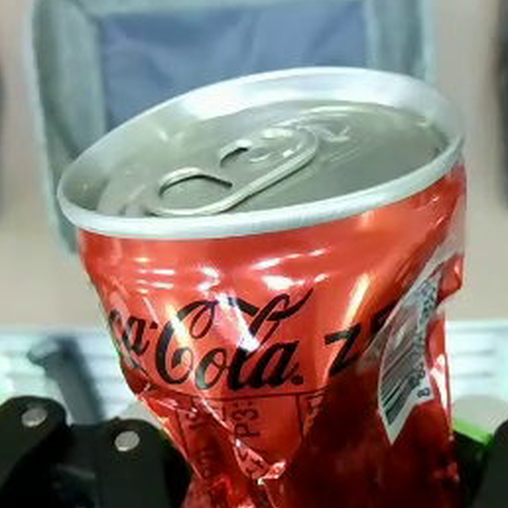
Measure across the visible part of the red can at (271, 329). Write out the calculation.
True size ≈ 5.4 cm
Edge pixels: (109, 328), (444, 332)
Size in pixels = √((444 − 109)² + (332 − 328)²) = 335 px
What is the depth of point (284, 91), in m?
0.15
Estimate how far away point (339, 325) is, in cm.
9.9
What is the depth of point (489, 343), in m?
0.80
